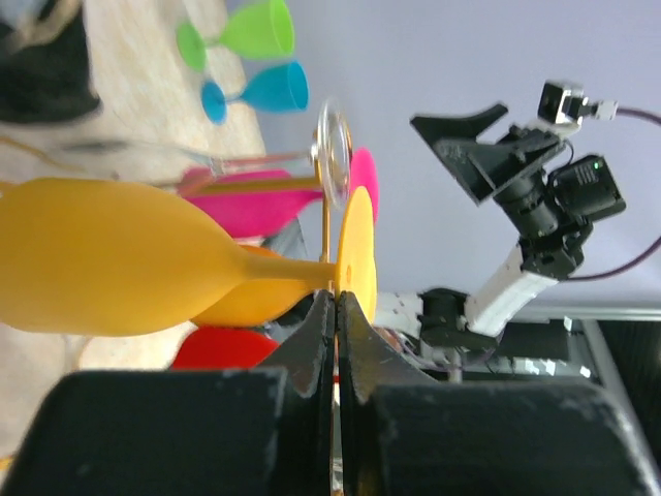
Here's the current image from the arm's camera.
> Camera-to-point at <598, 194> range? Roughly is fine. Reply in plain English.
The scene depth at the point at <598, 194> is 44 cm.
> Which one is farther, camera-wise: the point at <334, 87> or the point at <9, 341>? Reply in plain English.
Depth comparison of the point at <334, 87> and the point at <9, 341>: the farther is the point at <334, 87>.
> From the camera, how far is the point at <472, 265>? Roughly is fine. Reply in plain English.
The point at <472, 265> is at a depth of 99 cm.
